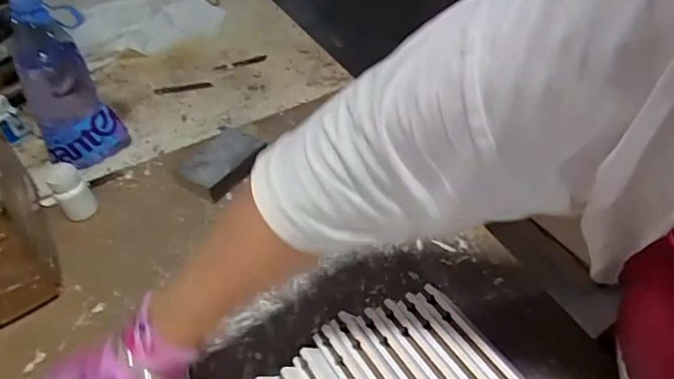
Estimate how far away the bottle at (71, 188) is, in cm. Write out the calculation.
Opposite edges: (52, 164), (88, 219)
Real size ≈ 7.6 cm
Size in the image = √((88 − 52)² + (219 − 164)²) = 66 px
Focal length ≈ 490 px
Depth = focal length × real size ÷ size in the image = 490 × 7.6 ÷ 66 = 56.4 cm
